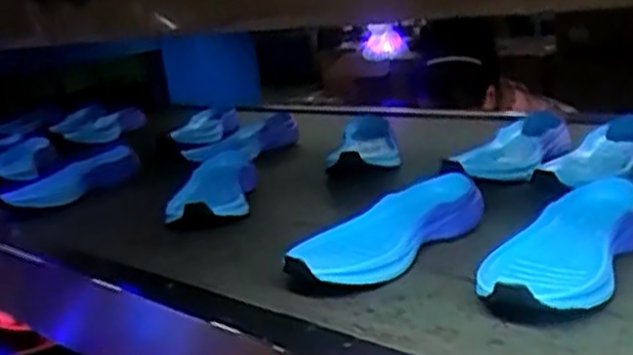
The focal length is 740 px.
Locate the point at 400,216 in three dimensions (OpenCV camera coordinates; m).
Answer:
(0.080, 0.038, 0.713)

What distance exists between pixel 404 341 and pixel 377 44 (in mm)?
1189

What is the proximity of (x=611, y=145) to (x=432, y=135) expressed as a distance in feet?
1.348

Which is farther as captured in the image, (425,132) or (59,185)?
(425,132)

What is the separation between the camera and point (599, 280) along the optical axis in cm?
53.0

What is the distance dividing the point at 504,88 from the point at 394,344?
1391 mm

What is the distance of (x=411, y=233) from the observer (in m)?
0.659

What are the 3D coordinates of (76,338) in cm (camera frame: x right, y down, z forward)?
(-26.6, 17.9, 82.4)

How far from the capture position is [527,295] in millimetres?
507

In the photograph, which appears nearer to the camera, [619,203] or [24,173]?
[619,203]

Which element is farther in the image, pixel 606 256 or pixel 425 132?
pixel 425 132

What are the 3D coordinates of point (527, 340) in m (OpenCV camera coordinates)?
(0.144, 0.111, 0.505)

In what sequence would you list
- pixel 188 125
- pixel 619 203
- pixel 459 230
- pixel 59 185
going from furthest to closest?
pixel 188 125 → pixel 59 185 → pixel 459 230 → pixel 619 203

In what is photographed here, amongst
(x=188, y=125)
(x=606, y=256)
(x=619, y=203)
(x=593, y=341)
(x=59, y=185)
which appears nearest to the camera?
(x=593, y=341)

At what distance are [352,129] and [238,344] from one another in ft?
2.021

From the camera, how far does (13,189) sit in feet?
3.677

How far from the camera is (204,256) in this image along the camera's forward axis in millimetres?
759

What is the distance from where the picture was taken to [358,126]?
1.161m

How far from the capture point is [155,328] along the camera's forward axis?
65.1cm

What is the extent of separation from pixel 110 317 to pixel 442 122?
0.752 m

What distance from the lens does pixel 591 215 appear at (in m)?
0.645

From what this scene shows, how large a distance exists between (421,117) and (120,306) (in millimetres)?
737

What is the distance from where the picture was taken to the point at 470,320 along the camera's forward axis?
529 mm
